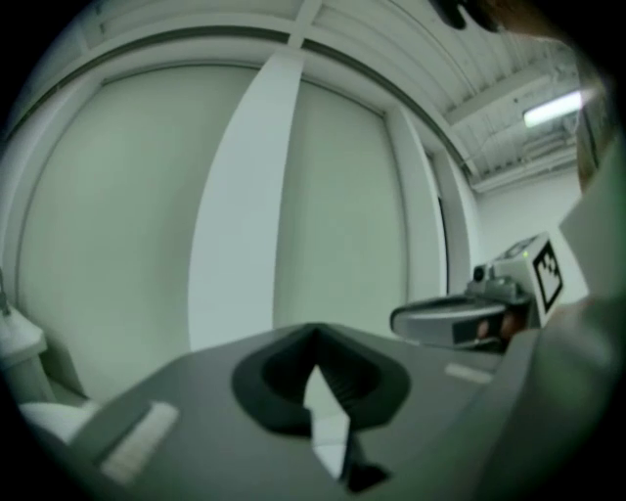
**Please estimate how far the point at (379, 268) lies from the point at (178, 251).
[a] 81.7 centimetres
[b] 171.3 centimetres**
a

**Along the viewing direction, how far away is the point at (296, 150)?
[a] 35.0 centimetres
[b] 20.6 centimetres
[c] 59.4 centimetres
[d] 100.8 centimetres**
c

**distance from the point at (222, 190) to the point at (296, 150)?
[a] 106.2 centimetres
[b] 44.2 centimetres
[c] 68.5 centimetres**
b

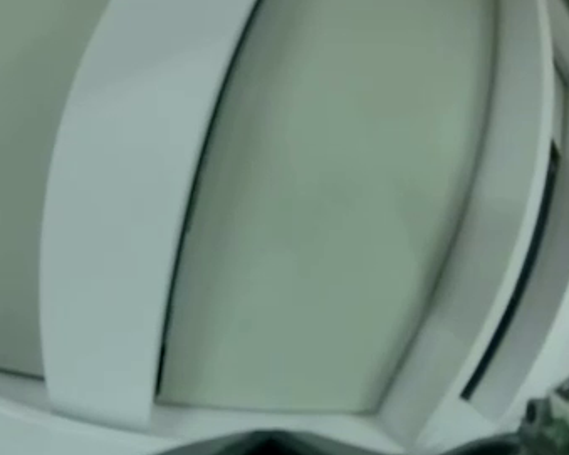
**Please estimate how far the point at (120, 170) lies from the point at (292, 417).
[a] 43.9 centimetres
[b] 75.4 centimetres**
b

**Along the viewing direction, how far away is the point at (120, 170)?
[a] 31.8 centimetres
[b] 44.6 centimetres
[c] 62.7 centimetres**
a

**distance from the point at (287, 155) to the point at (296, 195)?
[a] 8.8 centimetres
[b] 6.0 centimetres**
a

